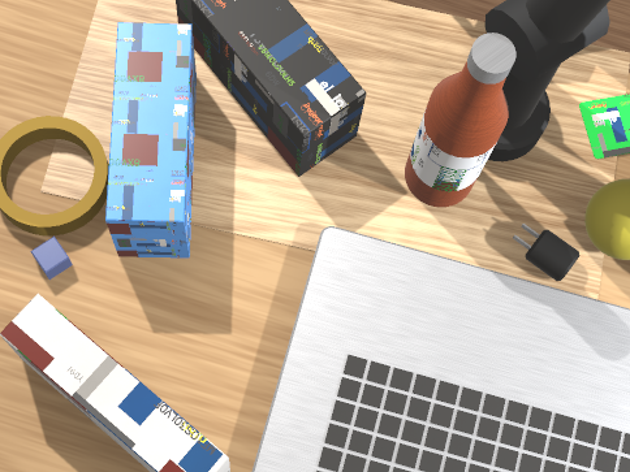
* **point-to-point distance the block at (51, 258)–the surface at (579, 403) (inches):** 17.3
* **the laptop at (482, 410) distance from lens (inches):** 36.7
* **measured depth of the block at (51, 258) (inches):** 37.0
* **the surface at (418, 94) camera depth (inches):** 40.4
